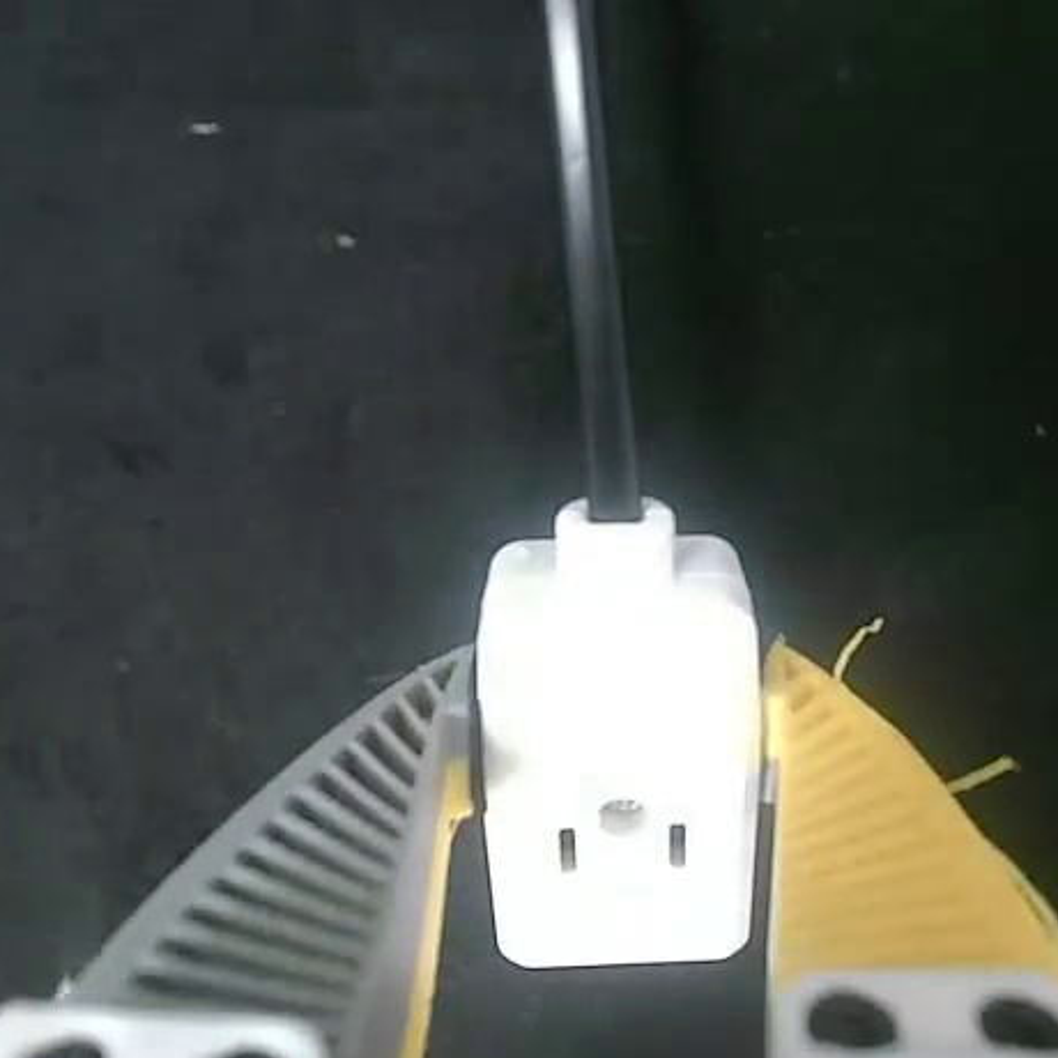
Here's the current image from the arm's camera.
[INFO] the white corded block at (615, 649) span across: 30 mm.
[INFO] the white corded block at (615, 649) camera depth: 111 mm.
